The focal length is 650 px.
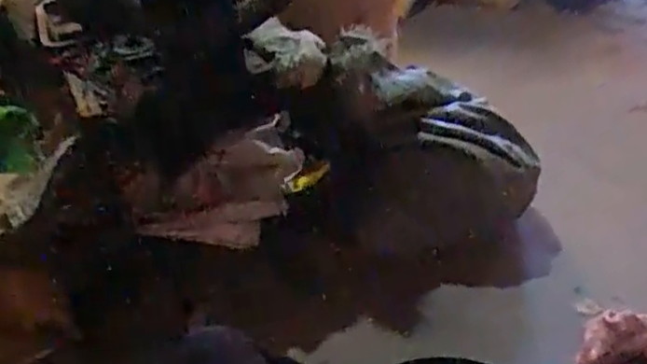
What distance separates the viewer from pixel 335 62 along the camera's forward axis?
42.62 inches

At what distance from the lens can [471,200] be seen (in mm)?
1229

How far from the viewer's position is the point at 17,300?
0.989 meters

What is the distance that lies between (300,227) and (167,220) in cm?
26.0

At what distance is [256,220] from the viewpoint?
1145mm

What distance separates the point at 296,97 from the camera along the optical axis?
3.689ft

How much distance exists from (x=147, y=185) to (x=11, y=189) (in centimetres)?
19.4

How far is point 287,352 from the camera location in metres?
1.262

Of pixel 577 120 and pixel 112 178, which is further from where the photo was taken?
pixel 577 120

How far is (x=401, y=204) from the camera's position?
1221mm

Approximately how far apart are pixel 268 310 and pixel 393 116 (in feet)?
1.411

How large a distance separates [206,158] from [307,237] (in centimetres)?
27.7

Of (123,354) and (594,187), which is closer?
(123,354)

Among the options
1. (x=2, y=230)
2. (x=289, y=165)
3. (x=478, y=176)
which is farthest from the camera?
(x=478, y=176)

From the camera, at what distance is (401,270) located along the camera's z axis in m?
1.241

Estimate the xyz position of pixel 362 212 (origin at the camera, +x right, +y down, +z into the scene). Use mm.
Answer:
(72, 57, 1218)

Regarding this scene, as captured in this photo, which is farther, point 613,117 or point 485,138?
point 613,117

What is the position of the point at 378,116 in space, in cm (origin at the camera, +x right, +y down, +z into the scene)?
(9.8, -11.6, 115.4)

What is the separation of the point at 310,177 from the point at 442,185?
267 millimetres

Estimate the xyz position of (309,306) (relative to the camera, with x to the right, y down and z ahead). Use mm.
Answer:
(-26, 239, 1251)

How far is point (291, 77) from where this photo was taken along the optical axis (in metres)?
1.116

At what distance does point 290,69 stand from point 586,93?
119.0 cm

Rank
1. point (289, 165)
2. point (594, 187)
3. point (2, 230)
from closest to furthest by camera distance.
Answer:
point (2, 230), point (289, 165), point (594, 187)
